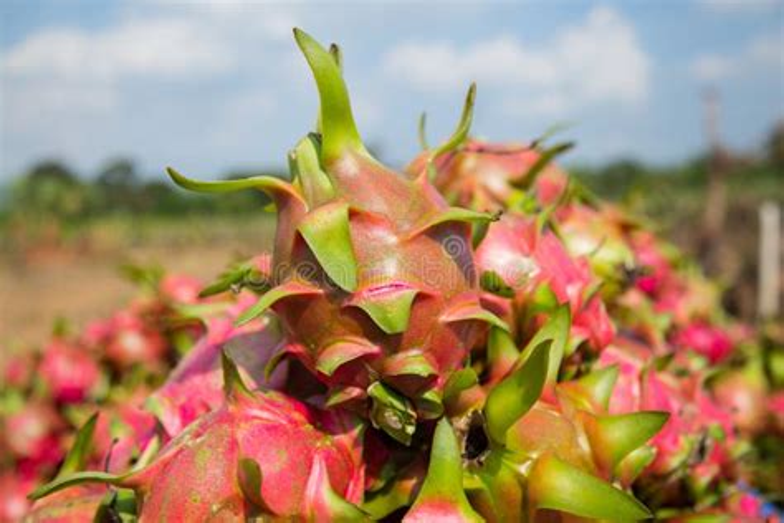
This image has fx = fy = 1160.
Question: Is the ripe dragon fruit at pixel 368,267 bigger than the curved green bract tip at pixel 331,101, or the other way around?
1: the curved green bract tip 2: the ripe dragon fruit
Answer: 2

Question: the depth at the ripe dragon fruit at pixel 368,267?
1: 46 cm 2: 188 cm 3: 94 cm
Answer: 1

